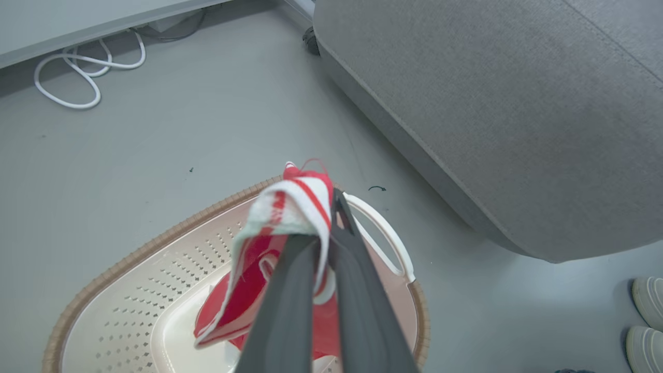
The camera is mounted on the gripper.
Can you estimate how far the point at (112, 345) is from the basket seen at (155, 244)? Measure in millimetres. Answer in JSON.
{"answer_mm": 116}
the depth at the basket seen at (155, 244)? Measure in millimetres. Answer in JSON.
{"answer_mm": 219}
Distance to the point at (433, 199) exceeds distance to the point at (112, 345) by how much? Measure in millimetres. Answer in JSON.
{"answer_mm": 251}
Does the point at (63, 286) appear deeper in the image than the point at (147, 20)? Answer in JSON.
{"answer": false}
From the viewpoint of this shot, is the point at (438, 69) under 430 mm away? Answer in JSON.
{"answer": true}
